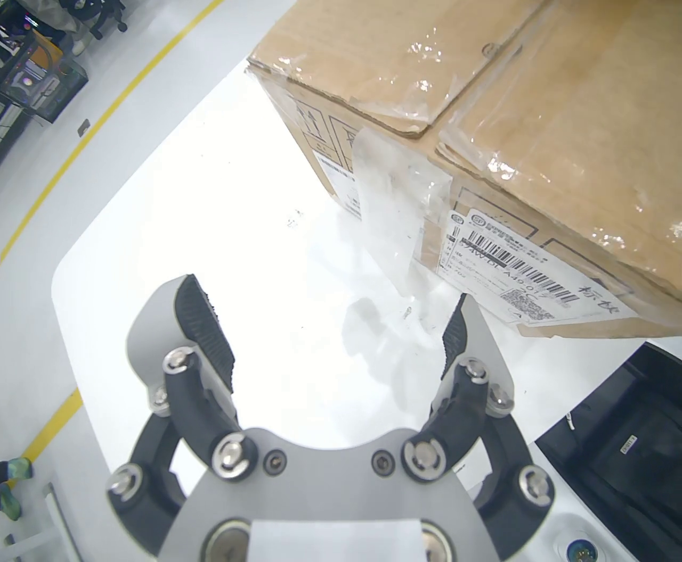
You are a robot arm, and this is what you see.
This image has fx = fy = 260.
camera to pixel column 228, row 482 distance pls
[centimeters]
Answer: approx. 5.3 cm
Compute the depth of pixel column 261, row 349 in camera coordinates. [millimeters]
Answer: approx. 282 mm
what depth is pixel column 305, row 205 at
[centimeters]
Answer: approx. 30.1 cm
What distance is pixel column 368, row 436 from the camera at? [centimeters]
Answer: approx. 23.7 cm
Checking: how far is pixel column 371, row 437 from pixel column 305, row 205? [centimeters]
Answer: approx. 25.5 cm
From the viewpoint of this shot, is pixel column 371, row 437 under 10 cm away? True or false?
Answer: false
